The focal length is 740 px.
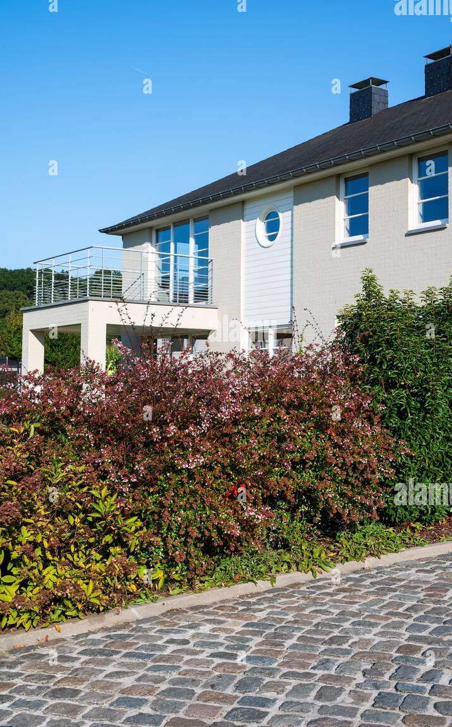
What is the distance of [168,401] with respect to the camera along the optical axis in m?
6.80

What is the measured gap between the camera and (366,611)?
610 cm

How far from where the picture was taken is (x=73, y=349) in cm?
2633

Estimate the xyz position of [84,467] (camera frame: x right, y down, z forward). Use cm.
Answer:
(-117, 86, 612)

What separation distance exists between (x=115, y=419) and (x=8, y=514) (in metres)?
1.60

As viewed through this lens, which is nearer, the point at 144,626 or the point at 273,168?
the point at 144,626

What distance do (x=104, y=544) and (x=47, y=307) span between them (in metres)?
18.0

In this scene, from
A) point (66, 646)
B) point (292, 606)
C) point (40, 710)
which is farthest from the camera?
point (292, 606)

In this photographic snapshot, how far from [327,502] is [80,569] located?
2.98 m

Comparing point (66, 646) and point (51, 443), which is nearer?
point (66, 646)

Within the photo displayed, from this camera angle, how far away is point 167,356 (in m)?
7.75

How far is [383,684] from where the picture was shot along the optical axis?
14.9 feet

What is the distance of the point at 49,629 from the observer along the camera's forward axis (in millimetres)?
5467

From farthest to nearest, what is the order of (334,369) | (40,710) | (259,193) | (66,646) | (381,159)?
(259,193)
(381,159)
(334,369)
(66,646)
(40,710)

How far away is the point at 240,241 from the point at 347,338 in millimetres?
11694

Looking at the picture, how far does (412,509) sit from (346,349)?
220 centimetres

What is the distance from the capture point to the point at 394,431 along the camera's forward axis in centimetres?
895

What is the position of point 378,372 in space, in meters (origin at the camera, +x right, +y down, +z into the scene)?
(1.88, 0.12, 9.05)

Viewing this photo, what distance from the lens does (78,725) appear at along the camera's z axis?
397 centimetres

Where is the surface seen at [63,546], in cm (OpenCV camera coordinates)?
(-128, 143, 580)

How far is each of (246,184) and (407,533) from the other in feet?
43.5

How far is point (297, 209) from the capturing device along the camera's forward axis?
741 inches

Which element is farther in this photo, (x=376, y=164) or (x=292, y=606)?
(x=376, y=164)
